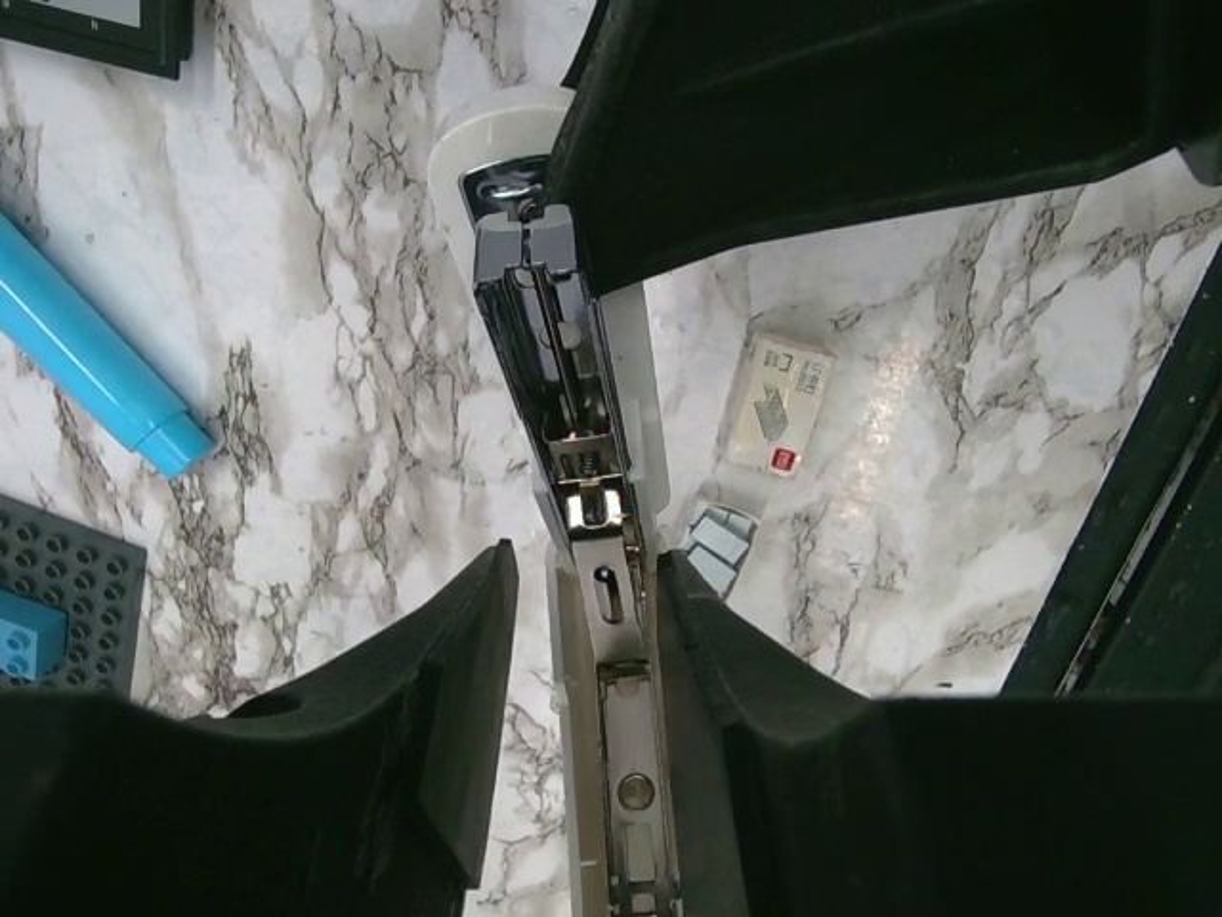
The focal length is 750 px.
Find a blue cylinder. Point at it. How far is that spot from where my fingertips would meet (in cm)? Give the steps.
Where the fingertips would meet: pixel (584, 562), depth ~ 14.9 cm
Blue cylinder: pixel (48, 319), depth ~ 31.3 cm
Forward = object depth - fingertip depth = 31.3 - 14.9 = 16.4 cm
Right of the fingertips ~ -23.4 cm
Down from the fingertips ~ -8.1 cm
Distance = sqrt(forward**2 + right**2 + down**2) = sqrt(16.4**2 + (-23.4)**2 + (-8.1)**2) = 29.7 cm
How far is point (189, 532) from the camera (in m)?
0.38
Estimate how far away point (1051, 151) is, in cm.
8.6
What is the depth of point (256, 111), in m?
0.30
